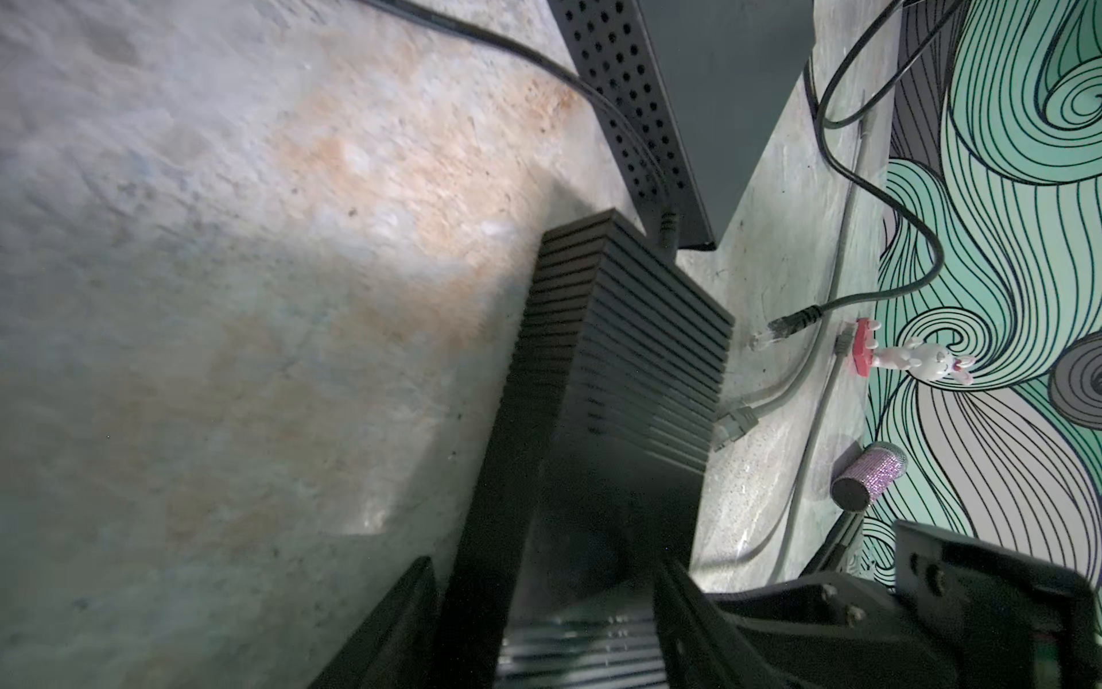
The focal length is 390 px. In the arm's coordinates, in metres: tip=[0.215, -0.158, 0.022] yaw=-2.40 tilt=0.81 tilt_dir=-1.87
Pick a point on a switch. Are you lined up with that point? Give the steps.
Switch: pixel (626, 357)
Going straight down, the gripper lands at: (539, 577)
Error right in the image ≈ 0.022 m
Error up in the image ≈ 0.049 m
Image right, in the arm's axes = (cos(yaw), sin(yaw)) = (cos(-2.40), sin(-2.40)) = (-0.737, -0.675)
Image up, in the arm's axes = (-sin(yaw), cos(yaw)) = (0.675, -0.737)
Move = error right × image right + error up × image up = 0.022 × (-0.737, -0.675) + 0.049 × (0.675, -0.737) = (0.017, -0.051) m
Target = tip + move = (0.215, -0.158) + (0.017, -0.051) = (0.232, -0.209) m
Length of the move = √(0.017² + (-0.051)²) = 0.054 m
Lined up (within 0.02 m)? 0.054 ≥ 0.02, so no
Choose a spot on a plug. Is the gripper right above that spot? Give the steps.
Plug: pixel (733, 424)
Going straight down, the gripper lands at: (539, 577)
Error right in the image ≈ 0.145 m
Error up in the image ≈ 0.007 m
Image right, in the arm's axes = (cos(yaw), sin(yaw)) = (cos(-2.40), sin(-2.40)) = (-0.737, -0.675)
Image up, in the arm's axes = (-sin(yaw), cos(yaw)) = (0.675, -0.737)
Move = error right × image right + error up × image up = 0.145 × (-0.737, -0.675) + 0.007 × (0.675, -0.737) = (-0.102, -0.103) m
Target = tip + move = (0.215, -0.158) + (-0.102, -0.103) = (0.113, -0.261) m
Length of the move = √((-0.102)² + (-0.103)²) = 0.145 m
Lined up (within 0.02 m)? 0.145 ≥ 0.02, so no
